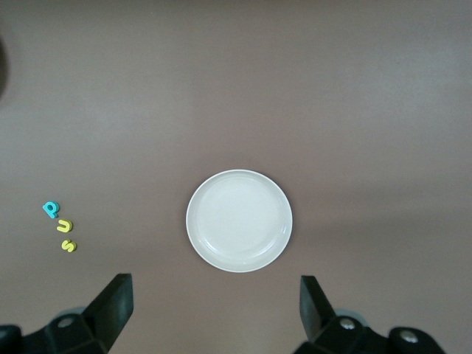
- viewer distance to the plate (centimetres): 54.8
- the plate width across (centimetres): 19.7
